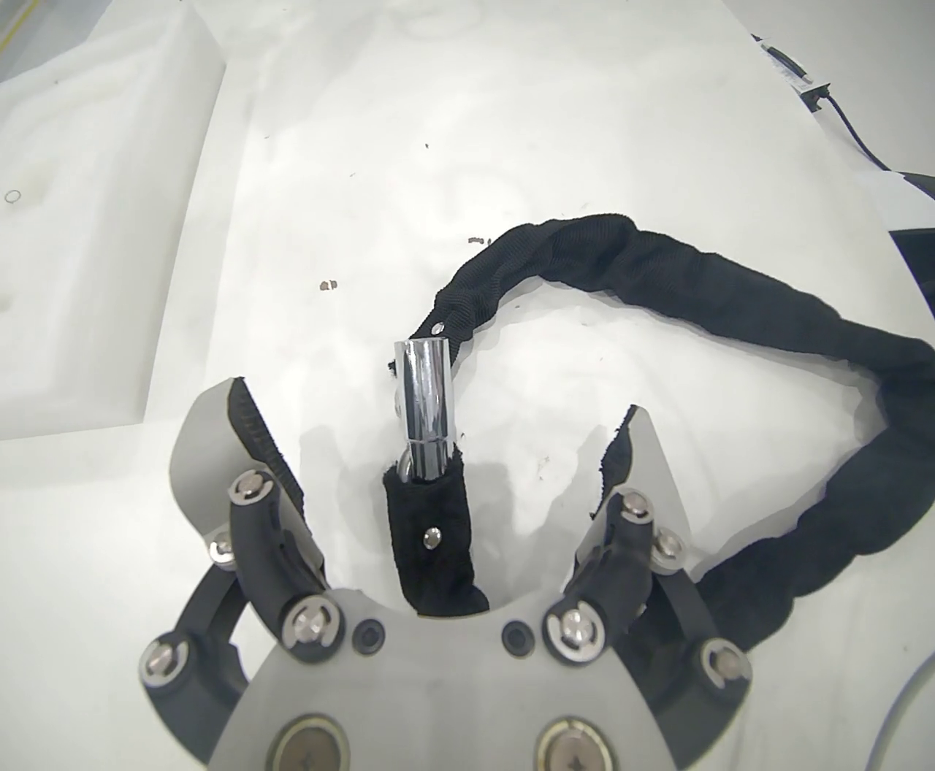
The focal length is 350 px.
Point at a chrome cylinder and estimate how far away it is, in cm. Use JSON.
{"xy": [424, 362], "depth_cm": 11.6}
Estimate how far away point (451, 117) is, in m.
0.208
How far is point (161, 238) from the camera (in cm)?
19.3
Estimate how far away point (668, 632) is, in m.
0.069
